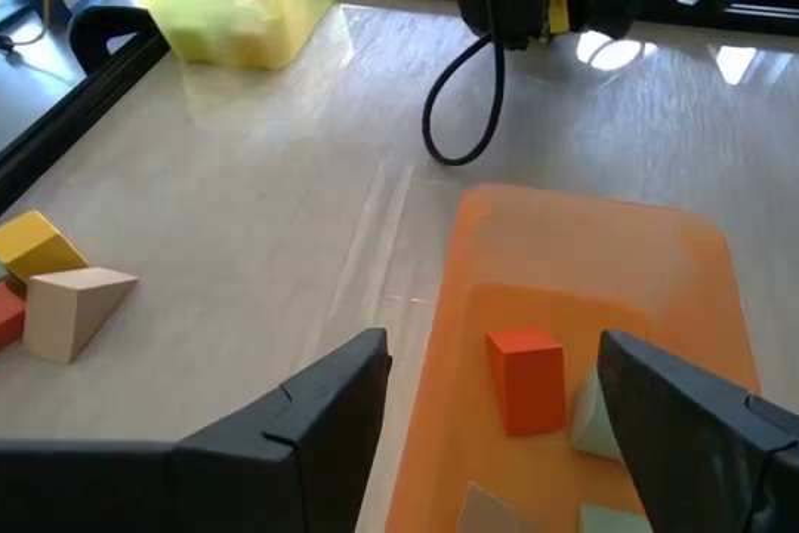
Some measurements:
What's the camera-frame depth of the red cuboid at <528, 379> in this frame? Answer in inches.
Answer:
8.8
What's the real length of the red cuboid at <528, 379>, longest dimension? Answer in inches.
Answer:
2.0
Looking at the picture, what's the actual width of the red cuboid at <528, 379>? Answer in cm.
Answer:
3.2
